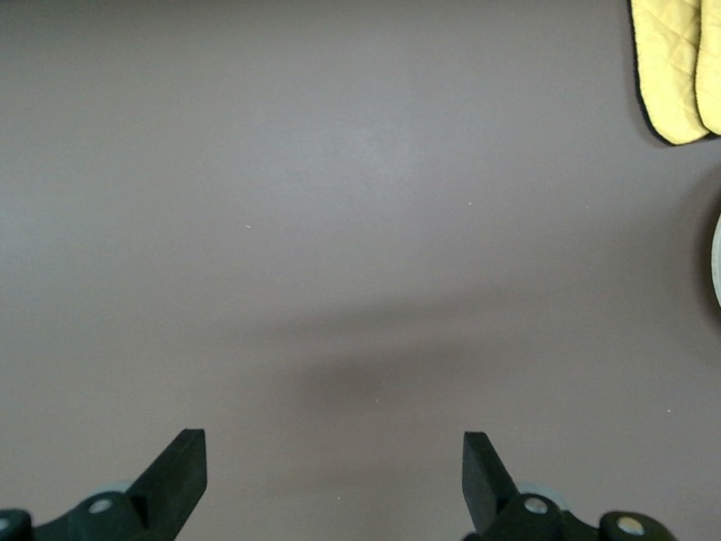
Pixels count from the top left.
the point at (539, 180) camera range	0.538 m
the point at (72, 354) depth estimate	0.578 m
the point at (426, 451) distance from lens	0.586 m
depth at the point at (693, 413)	0.573 m
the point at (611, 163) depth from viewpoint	0.534 m
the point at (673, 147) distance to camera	0.529 m
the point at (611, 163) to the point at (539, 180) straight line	0.090 m
